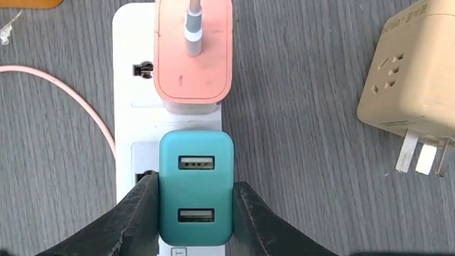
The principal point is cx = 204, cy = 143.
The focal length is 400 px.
Q1. in camera coordinates (x forward, y right, z up), what is the position of the teal plug? use cm.
A1. (13.4, -0.3, -0.2)

